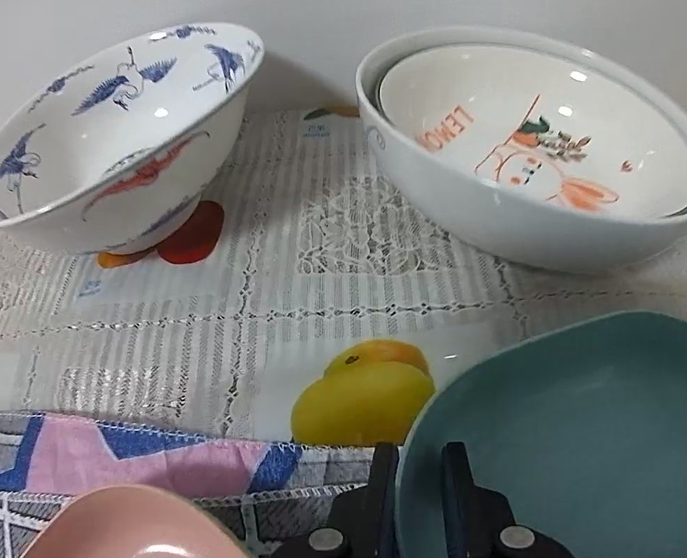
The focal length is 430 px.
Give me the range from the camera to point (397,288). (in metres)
0.199 metres

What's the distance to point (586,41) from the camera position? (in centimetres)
25.2 centimetres

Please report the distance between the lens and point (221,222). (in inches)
9.4 inches

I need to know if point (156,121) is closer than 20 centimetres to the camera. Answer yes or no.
no

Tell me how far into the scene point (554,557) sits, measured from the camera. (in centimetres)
5.9 centimetres

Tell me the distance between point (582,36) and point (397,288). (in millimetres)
245 millimetres

